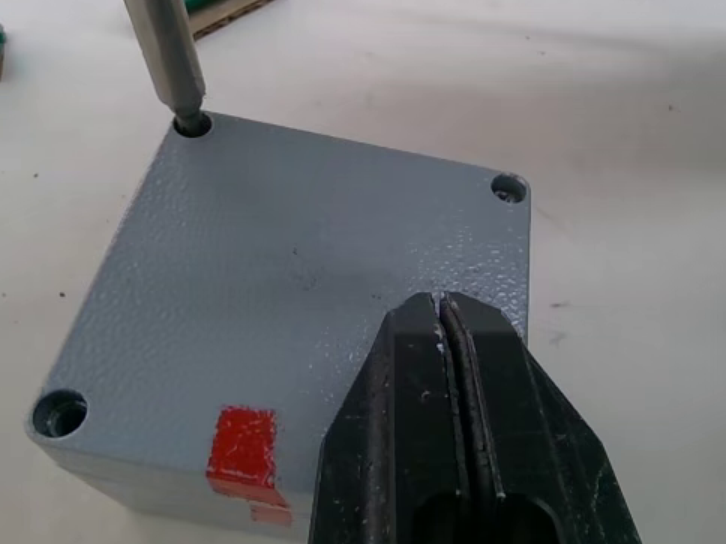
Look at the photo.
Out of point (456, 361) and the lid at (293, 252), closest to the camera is point (456, 361).
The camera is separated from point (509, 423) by 6.4 cm.
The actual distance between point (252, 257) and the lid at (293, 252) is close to 0.7 cm.
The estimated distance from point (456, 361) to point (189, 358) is 4.3 cm.
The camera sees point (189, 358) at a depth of 9.5 cm.
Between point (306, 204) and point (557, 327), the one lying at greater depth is point (557, 327).
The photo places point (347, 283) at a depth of 10.5 cm.
